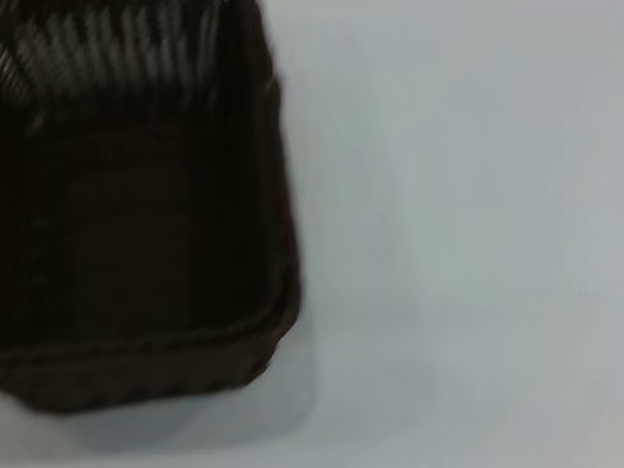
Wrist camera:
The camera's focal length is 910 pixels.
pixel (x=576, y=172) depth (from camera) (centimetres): 60.1
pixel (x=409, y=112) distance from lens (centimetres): 62.9
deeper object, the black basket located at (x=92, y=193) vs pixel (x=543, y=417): black basket located at (x=92, y=193)
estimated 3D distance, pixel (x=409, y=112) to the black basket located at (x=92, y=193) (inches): 8.6
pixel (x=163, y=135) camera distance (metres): 0.610
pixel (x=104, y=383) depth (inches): 17.5
